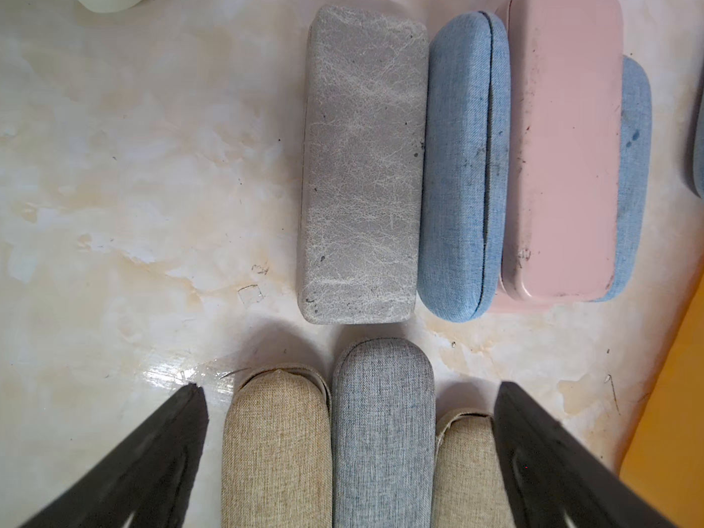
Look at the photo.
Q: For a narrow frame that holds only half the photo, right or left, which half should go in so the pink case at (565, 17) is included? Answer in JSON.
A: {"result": "right"}
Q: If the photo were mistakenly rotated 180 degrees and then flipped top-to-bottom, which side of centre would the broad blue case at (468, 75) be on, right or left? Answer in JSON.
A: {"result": "left"}
